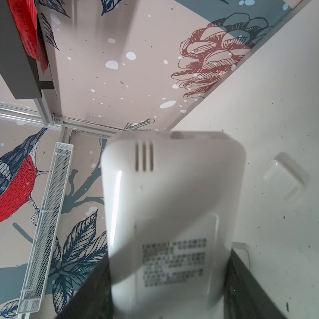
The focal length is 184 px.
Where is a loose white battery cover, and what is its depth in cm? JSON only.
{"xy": [285, 176], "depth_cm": 25.2}
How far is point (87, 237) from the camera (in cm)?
67.5
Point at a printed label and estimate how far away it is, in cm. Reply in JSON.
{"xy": [173, 255], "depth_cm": 7.4}
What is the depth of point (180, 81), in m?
0.496
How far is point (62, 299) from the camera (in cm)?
60.6
